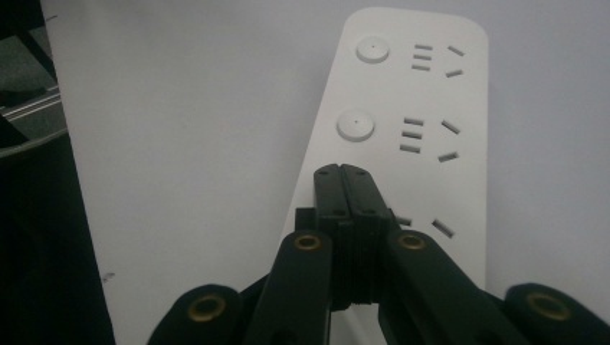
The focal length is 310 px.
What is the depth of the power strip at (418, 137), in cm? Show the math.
Real span ≈ 6.6 cm
Edges: (320, 111), (485, 156)
Span in the image = √((485 - 320)² + (156 - 111)²) = 171 px
Depth = focal length · real span / span in the image = 310 · 6.6 / 171 = 12.0 cm
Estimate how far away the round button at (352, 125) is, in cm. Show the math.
Real span ≈ 1.4 cm
Edges: (337, 125), (373, 125)
Span in the image = 373 - 337 = 36 px
Depth = focal length · real span / span in the image = 310 · 1.4 / 36 = 12.1 cm
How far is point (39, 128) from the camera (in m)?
1.004
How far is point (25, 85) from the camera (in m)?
1.091
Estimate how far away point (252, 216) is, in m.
0.145
